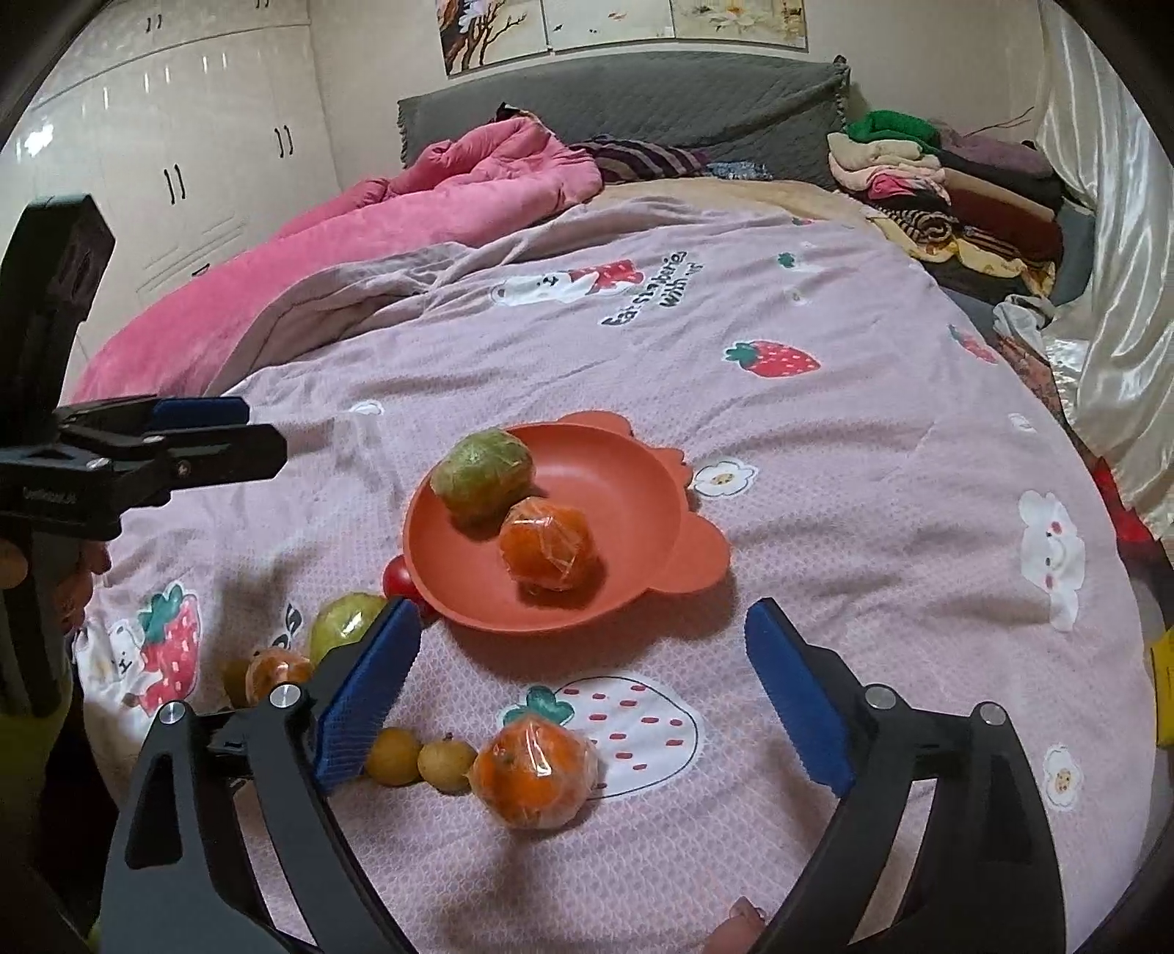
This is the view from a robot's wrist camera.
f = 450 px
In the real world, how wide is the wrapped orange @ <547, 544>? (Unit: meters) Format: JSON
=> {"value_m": 0.038}
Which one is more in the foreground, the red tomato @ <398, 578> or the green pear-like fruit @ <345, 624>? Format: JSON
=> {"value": "green pear-like fruit"}
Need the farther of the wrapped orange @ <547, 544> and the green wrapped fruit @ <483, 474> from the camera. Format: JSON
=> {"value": "green wrapped fruit"}
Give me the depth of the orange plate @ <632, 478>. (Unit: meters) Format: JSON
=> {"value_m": 0.239}
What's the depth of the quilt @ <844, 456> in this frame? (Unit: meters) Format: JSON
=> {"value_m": 0.225}
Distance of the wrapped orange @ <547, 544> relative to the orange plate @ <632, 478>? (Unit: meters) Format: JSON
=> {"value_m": 0.077}
